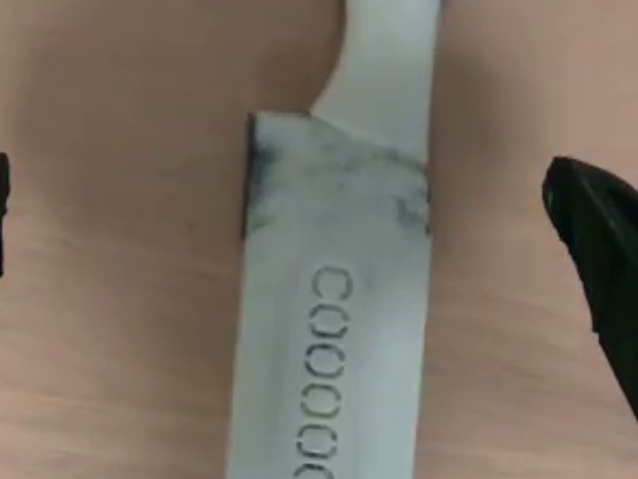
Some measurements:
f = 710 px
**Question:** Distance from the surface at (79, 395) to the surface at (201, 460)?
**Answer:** approx. 3.6 cm

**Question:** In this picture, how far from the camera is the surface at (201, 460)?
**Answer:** approx. 18.3 cm

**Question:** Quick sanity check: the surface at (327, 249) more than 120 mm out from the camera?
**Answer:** yes

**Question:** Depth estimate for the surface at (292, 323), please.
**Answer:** approx. 17.7 cm

